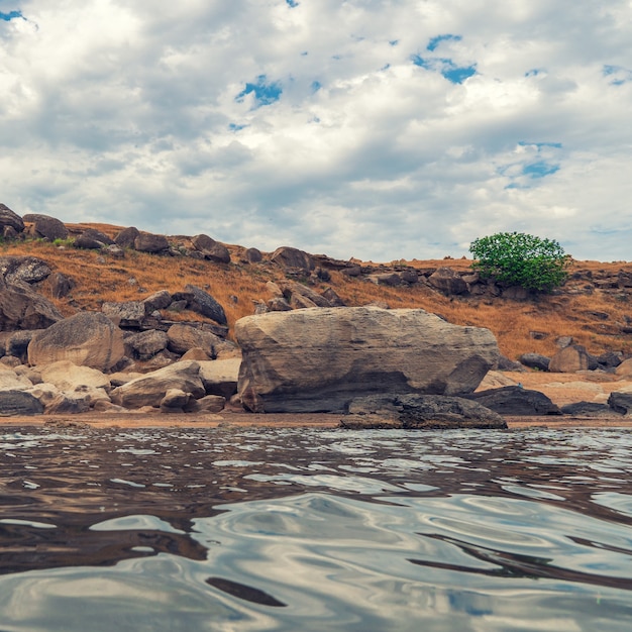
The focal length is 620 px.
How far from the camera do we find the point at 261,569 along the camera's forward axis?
7.89 feet

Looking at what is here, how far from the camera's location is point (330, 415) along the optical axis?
1586cm

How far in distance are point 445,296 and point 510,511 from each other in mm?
49295

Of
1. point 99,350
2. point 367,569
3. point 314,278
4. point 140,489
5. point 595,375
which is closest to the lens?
point 367,569

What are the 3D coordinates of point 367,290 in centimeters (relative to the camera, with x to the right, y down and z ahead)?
(417, -206, 4953)

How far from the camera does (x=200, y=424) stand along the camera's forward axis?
13.6 meters

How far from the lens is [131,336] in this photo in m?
25.9

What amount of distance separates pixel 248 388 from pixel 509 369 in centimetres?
1951

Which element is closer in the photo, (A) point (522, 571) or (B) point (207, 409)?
(A) point (522, 571)

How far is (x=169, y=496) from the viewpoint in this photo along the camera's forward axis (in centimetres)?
419

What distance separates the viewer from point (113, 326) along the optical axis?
23094mm

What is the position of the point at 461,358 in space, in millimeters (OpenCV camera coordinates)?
(3955, 1163, 16750)

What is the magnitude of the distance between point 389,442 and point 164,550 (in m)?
7.26

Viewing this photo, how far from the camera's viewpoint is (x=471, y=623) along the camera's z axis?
1849 mm

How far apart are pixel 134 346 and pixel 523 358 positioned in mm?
22400

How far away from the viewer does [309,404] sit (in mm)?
16375

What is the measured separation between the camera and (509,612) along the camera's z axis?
1.95m

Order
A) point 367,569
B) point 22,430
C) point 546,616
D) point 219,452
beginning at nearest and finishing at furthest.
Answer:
point 546,616 → point 367,569 → point 219,452 → point 22,430

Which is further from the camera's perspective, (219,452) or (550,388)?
(550,388)

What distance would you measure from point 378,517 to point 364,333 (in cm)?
1277

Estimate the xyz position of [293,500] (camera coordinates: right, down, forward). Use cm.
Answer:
(-15, 119, 399)

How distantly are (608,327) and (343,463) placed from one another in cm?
4706
